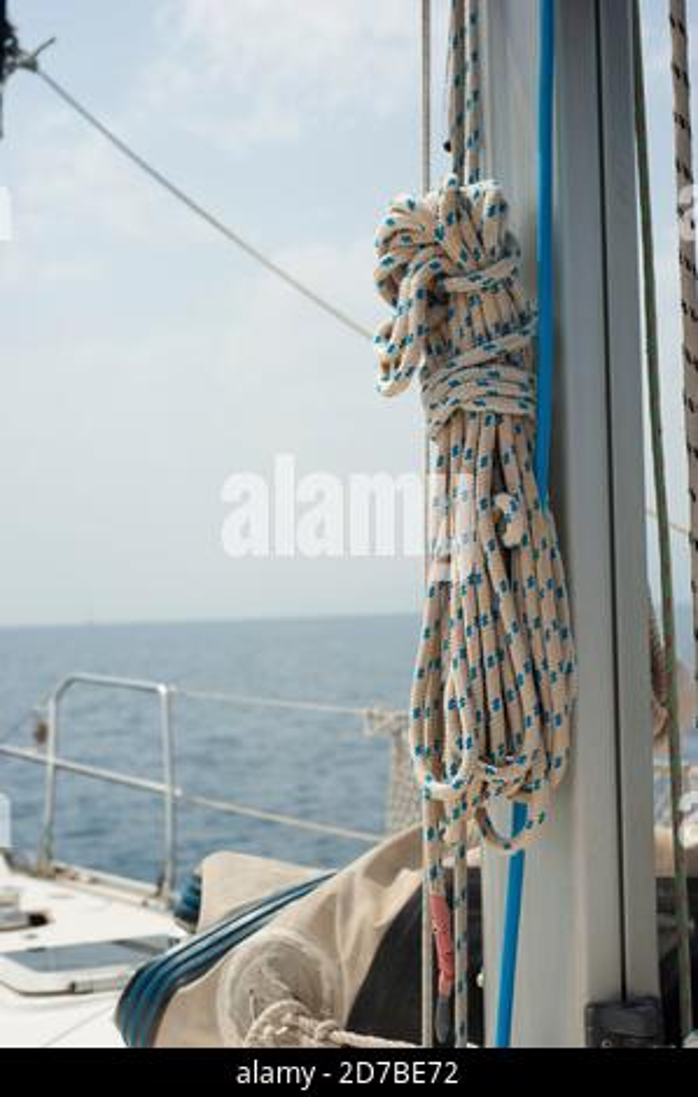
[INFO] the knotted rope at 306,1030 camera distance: 232 centimetres
